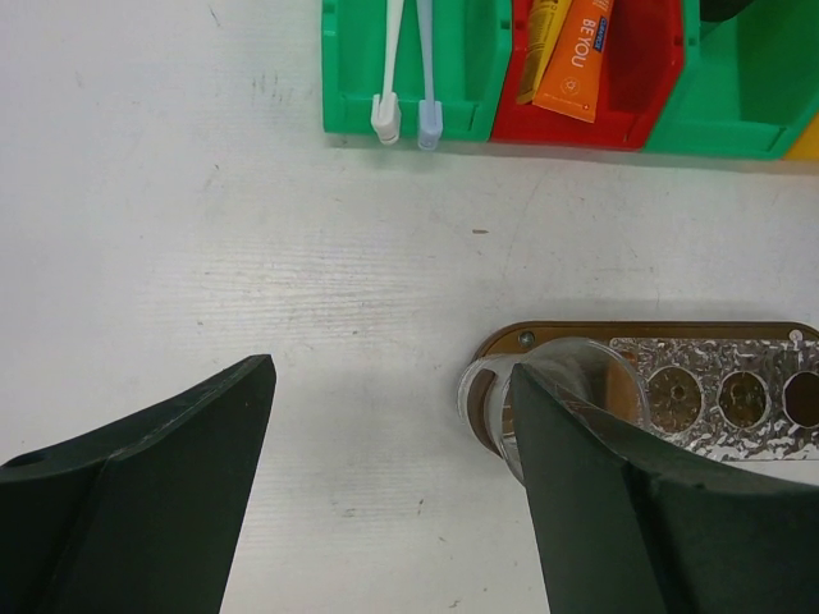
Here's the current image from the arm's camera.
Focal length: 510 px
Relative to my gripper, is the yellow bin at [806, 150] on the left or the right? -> right
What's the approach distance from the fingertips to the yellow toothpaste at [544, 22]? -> 32.1 cm
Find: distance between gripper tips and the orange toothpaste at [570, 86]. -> 30.1 cm
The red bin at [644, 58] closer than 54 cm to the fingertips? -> yes
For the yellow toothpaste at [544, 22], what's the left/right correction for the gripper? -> right 10.2 cm
